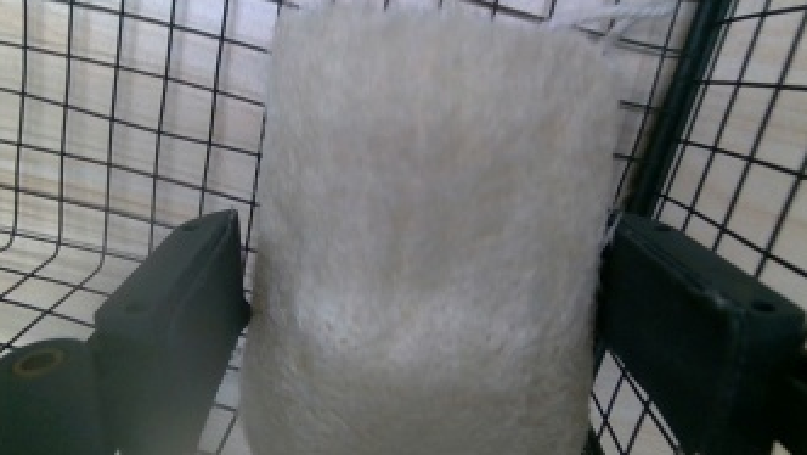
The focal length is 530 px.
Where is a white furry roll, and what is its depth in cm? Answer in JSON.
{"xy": [429, 200], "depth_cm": 6.5}
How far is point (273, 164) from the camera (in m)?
0.07
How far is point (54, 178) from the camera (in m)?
0.15
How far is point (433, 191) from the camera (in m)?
0.07
